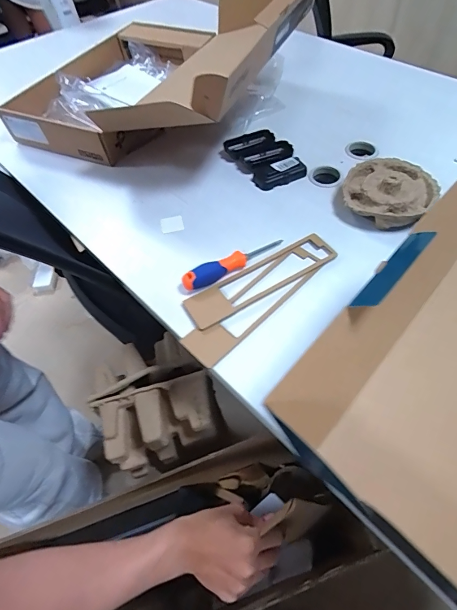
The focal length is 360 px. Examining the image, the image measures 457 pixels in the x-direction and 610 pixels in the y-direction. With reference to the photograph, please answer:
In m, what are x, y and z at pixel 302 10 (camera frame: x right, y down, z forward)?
(0.146, -0.584, 0.684)

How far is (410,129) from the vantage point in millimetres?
929

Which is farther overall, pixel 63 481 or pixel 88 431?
pixel 88 431

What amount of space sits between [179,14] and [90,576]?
1.722 metres

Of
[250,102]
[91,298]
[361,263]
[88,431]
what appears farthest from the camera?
[88,431]

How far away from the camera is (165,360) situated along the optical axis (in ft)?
2.272

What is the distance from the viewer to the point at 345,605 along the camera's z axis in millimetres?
962

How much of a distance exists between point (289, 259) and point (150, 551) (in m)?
0.435

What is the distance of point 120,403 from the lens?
0.653 m

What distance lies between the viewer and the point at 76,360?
53.05 inches

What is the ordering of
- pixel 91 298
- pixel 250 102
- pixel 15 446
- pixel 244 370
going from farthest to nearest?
pixel 91 298 → pixel 250 102 → pixel 15 446 → pixel 244 370

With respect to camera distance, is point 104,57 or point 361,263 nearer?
point 361,263

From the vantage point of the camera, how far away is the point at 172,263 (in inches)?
26.92

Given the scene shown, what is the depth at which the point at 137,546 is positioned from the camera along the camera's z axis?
0.406 meters

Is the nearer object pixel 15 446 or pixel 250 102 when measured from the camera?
pixel 15 446

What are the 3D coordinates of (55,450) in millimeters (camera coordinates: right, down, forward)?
(-326, 272, 707)

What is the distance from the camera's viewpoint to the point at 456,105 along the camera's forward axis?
83.9 centimetres

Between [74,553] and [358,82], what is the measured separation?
1.235m

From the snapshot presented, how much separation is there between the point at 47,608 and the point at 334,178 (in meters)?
0.738

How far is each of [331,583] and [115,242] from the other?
1.082 metres

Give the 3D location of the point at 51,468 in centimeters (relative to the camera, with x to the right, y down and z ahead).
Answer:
(-32.7, 30.1, 69.6)

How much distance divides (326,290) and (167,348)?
0.329 meters

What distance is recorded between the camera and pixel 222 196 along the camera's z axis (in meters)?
0.690
